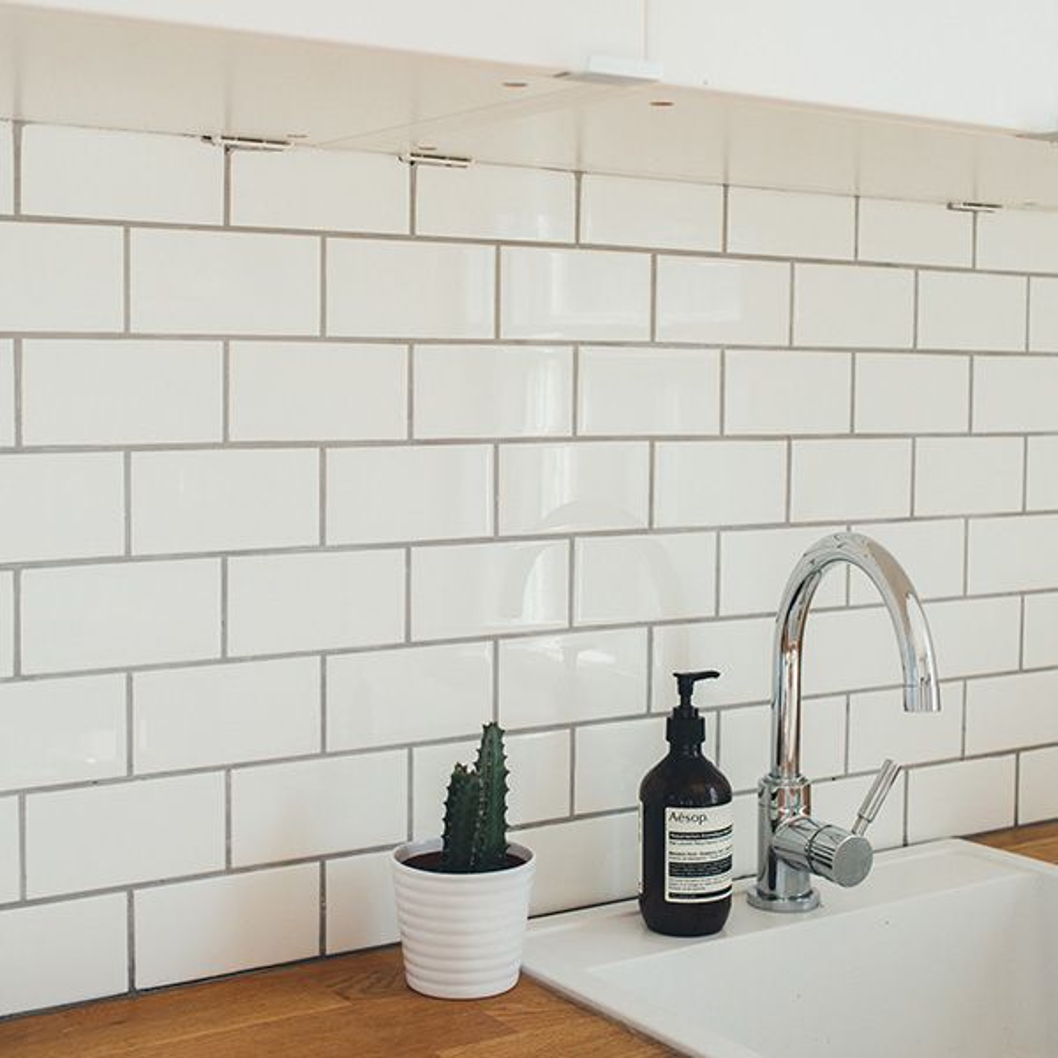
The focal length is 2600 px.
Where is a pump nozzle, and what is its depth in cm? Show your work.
Location: (686, 709)
Endpoints: (681, 743), (693, 672)
Size in pixels = √((693 - 681)² + (743 - 672)²) = 72 px
Real size ≈ 5.9 cm
Depth = focal length · real size / size in pixels = 2600 · 5.9 / 72 = 213.1 cm
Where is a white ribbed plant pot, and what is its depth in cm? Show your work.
Location: (461, 924)
Endpoints: (438, 838), (478, 998)
Size in pixels = √((478 - 438)² + (998 - 838)²) = 165 px
Real size ≈ 12.6 cm
Depth = focal length · real size / size in pixels = 2600 · 12.6 / 165 = 198.5 cm
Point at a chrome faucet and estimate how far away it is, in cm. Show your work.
Location: (783, 780)
Endpoints: (790, 910), (871, 540)
Size in pixels = √((871 - 790)² + (910 - 540)²) = 379 px
Real size ≈ 32.0 cm
Depth = focal length · real size / size in pixels = 2600 · 32.0 / 379 = 219.5 cm
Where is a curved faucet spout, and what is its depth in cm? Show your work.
Location: (794, 637)
Endpoints: (773, 776), (889, 554)
Size in pixels = √((889 - 773)² + (776 - 554)²) = 250 px
Real size ≈ 20.7 cm
Depth = focal length · real size / size in pixels = 2600 · 20.7 / 250 = 215.3 cm
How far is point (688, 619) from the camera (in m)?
2.256
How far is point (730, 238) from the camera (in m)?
2.258
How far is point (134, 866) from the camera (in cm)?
198.5
